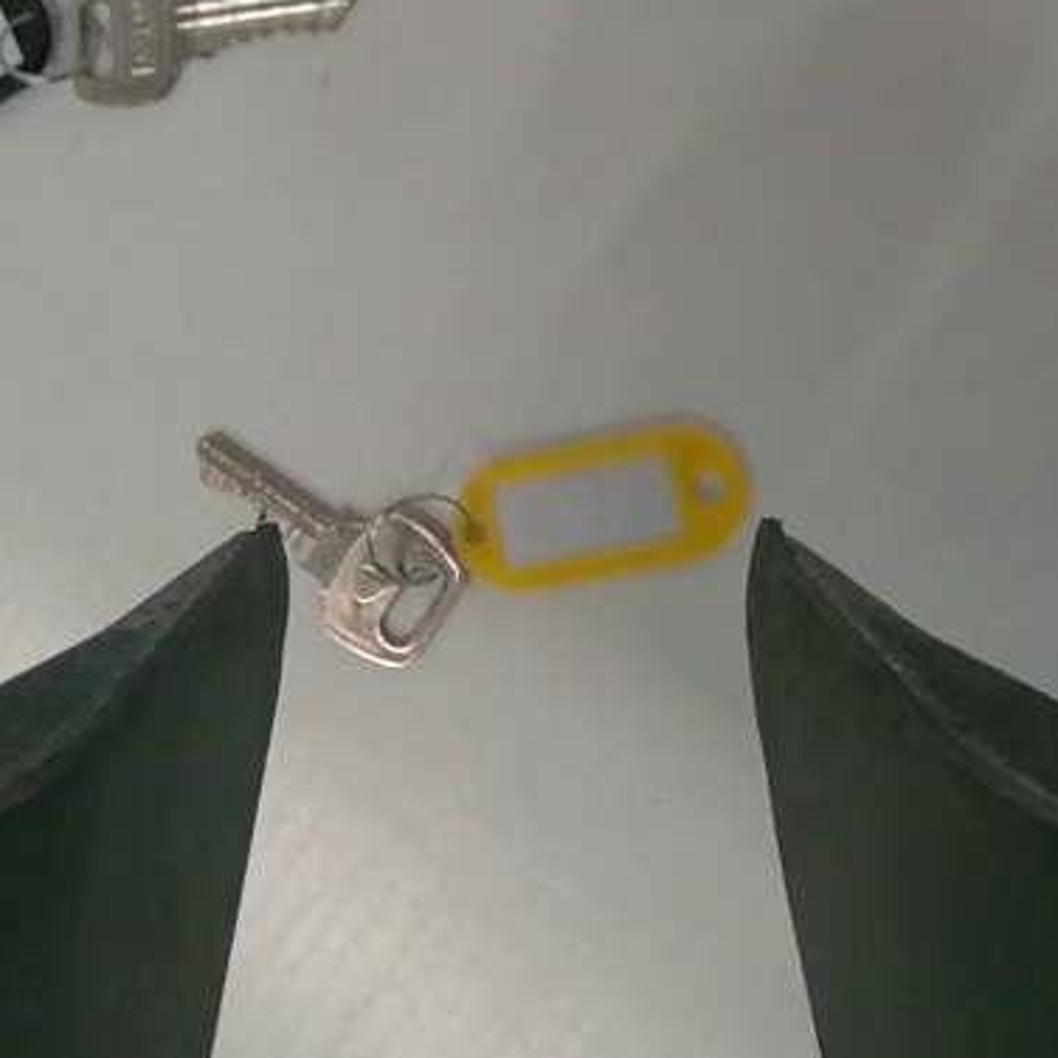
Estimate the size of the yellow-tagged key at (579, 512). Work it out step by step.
Physical span ≈ 4.9 cm
Edge pixels: (459, 537), (746, 478)
Span in the image = √((746 − 459)² + (537 − 478)²) = 293 px
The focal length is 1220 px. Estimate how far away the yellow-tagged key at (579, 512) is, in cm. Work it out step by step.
Depth = focal length × physical span / span in the image = 1220 × 4.9 / 293 = 20.4 cm
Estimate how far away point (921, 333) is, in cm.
19.9
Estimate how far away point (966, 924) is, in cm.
7.7
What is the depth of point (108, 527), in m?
0.218
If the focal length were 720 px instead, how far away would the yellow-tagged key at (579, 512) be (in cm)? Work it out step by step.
Depth = focal length × physical span / span in the image = 720 × 4.9 / 293 = 12.0 cm
